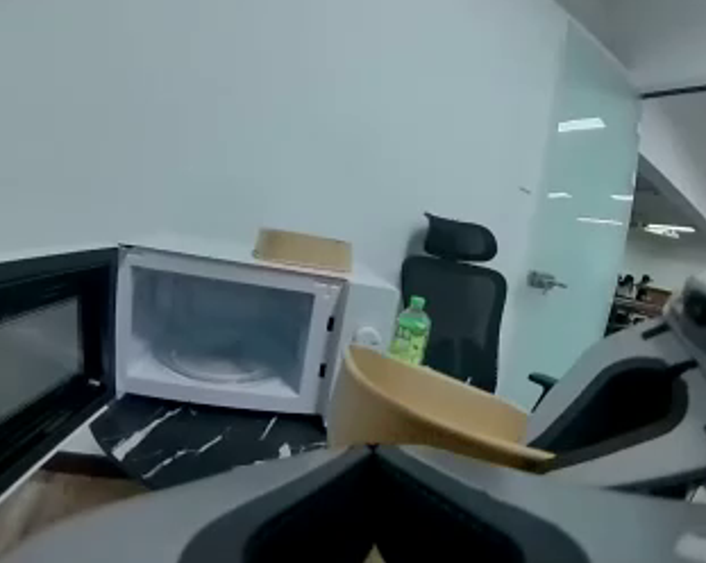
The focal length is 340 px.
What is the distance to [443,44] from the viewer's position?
1.188 metres

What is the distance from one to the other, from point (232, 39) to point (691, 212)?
14.476ft

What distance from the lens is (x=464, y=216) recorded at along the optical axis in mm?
1355

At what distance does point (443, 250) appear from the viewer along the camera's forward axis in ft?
3.888

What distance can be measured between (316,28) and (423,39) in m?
0.427

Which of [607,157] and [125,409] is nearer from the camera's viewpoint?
[125,409]

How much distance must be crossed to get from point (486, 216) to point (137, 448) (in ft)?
4.634

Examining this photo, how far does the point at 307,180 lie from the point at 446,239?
521mm

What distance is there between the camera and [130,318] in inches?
18.75

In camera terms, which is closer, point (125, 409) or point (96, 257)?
point (96, 257)

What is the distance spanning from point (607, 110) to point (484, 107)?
92.7cm

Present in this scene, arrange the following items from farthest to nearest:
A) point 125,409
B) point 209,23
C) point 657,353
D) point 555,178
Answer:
point 555,178 → point 209,23 → point 125,409 → point 657,353

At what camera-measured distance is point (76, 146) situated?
84.9 cm

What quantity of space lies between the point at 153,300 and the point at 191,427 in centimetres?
28.6

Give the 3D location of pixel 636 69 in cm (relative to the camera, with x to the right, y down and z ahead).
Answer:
(181.3, -139.7, 158.7)

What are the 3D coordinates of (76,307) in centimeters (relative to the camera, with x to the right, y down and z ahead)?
(-35.1, 3.2, 37.3)

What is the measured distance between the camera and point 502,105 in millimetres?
1328

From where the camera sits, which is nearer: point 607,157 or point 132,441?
point 132,441

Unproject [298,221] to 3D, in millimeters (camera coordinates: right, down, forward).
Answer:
(-183, -202, 1134)

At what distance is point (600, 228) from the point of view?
1613 mm

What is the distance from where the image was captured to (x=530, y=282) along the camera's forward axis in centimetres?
144.0

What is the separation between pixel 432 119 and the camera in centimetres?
123.0

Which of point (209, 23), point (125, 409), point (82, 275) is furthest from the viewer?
point (209, 23)
